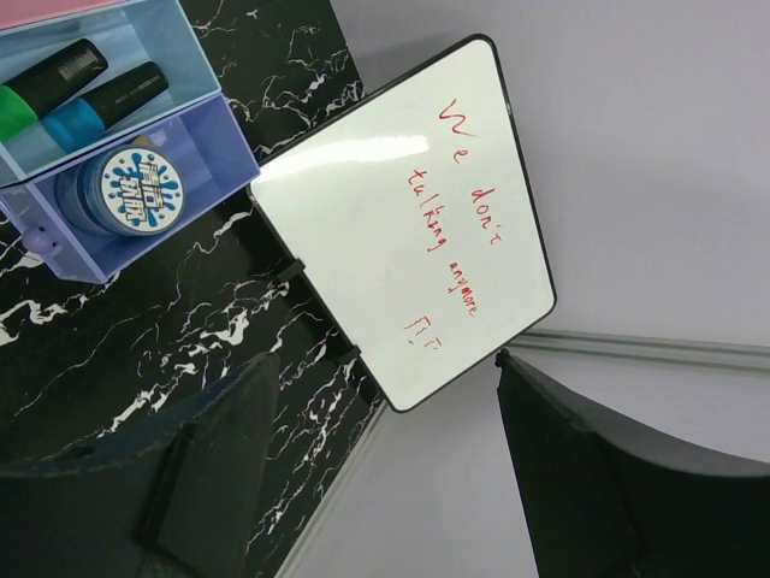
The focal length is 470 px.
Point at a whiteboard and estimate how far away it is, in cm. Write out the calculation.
Position in the image: (402, 205)
Edge pixels: (321, 297), (522, 161)
Span in the image = sqrt((522 - 321)^2 + (297 - 161)^2) = 243 px
Real span ≈ 29.1 cm
Depth = focal length * real span / span in the image = 470 * 29.1 / 243 = 56.3 cm
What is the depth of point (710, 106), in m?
0.47
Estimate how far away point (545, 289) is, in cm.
68.7
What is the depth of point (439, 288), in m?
0.61
